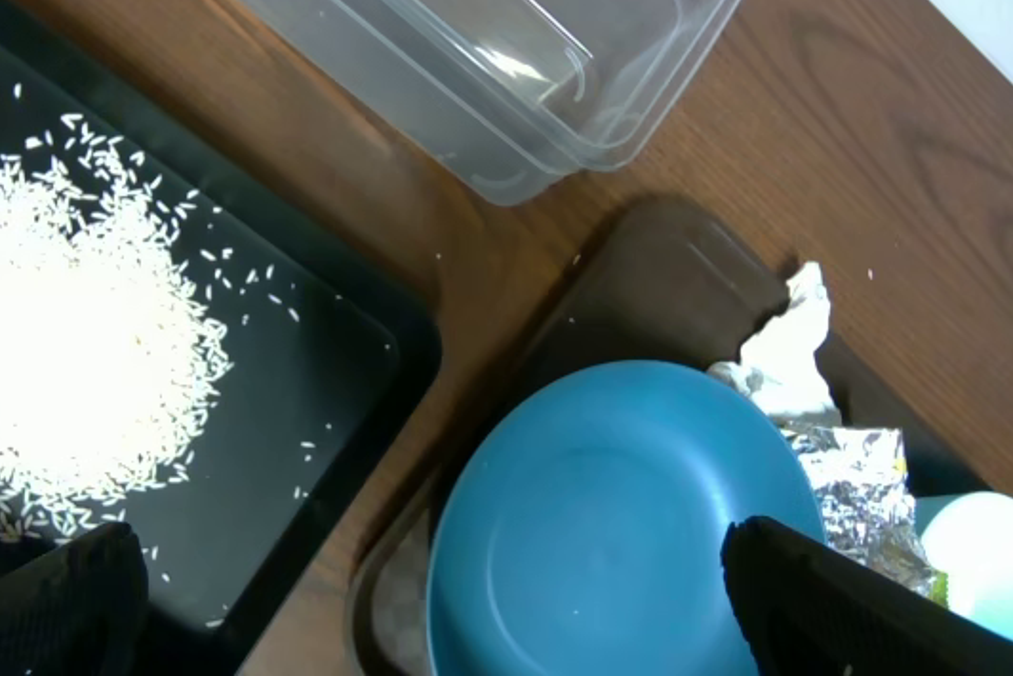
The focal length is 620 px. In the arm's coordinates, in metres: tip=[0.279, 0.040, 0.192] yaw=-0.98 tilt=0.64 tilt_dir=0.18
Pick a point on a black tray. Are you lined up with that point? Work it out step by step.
Black tray: at (332, 389)
Spot straight below the gripper: (305, 460)
Gap right in the picture ~ 0.011 m
Gap up in the picture ~ 0.032 m
Picture right, in the arm's axes = (cos(yaw), sin(yaw)) = (cos(-0.98), sin(-0.98)) = (0.557, -0.830)
Picture up, in the arm's axes = (-sin(yaw), cos(yaw)) = (0.830, 0.557)
Move = gap right * picture right + gap up * picture up = 0.011 * (0.557, -0.830) + 0.032 * (0.830, 0.557) = (0.033, 0.009) m
New position = tip + move = (0.279, 0.040) + (0.033, 0.009) = (0.312, 0.049) m
Distance to move = sqrt(0.033**2 + 0.009**2) = 0.034 m
Lined up (within 0.02 m)? 0.034 >= 0.02, so no
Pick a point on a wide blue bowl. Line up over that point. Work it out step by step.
Wide blue bowl: at (617, 505)
Spot straight below the gripper: (305, 460)
Gap right in the picture ~ 0.158 m
Gap up in the picture ~ -0.024 m
Picture right, in the arm's axes = (cos(yaw), sin(yaw)) = (cos(-0.98), sin(-0.98)) = (0.557, -0.830)
Picture up, in the arm's axes = (-sin(yaw), cos(yaw)) = (0.830, 0.557)
Move = gap right * picture right + gap up * picture up = 0.158 * (0.557, -0.830) + (-0.024) * (0.830, 0.557) = (0.068, -0.145) m
New position = tip + move = (0.279, 0.040) + (0.068, -0.145) = (0.347, -0.105) m
Distance to move = sqrt(0.068**2 + (-0.145)**2) = 0.160 m
Lined up already (within 0.02 m)? 0.160 >= 0.02, so no
